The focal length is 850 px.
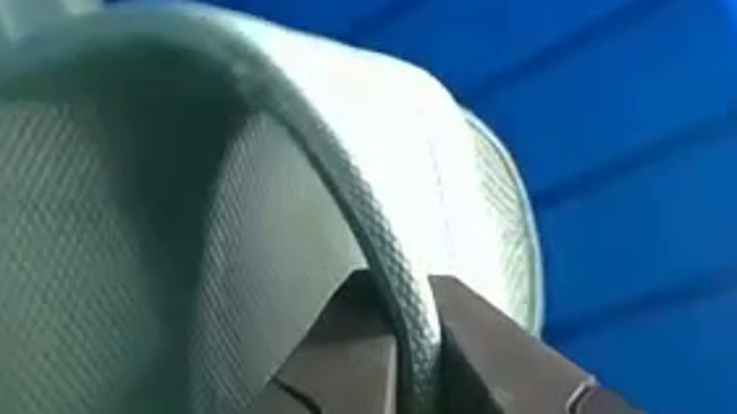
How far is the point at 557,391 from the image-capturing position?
0.073 metres

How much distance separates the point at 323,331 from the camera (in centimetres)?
8.7

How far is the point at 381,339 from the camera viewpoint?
86mm

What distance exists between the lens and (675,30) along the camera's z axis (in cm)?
20.2

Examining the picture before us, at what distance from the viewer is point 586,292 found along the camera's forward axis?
8.56 inches

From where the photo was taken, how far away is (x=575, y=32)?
0.702 ft

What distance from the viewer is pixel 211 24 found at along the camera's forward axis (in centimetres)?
10.2

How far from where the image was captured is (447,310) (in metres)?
0.092

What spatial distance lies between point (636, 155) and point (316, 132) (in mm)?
135

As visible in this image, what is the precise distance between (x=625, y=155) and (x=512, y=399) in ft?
0.491

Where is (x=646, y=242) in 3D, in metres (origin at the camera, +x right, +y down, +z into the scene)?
(0.067, 0.008, 0.209)

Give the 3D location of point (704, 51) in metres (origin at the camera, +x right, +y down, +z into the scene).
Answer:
(0.078, -0.036, 0.198)

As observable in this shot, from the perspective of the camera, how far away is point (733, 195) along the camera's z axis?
198 millimetres

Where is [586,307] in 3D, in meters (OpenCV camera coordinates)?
(0.055, 0.025, 0.218)
